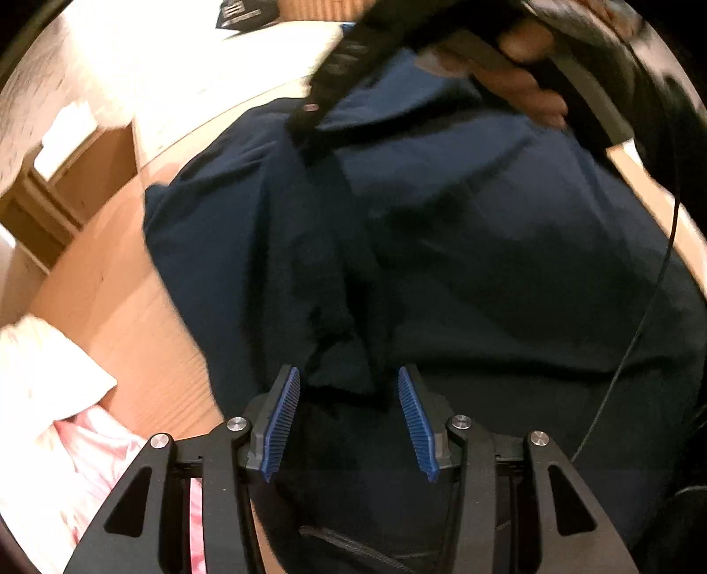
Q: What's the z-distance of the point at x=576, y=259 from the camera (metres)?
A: 0.171 metres
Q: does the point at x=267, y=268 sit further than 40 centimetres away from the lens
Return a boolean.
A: False
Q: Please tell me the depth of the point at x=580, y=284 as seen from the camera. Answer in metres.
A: 0.163 metres
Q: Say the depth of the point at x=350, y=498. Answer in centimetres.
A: 11.8 centimetres
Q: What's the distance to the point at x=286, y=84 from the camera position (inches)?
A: 12.9 inches
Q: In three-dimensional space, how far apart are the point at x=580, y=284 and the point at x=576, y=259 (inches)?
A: 0.9 inches
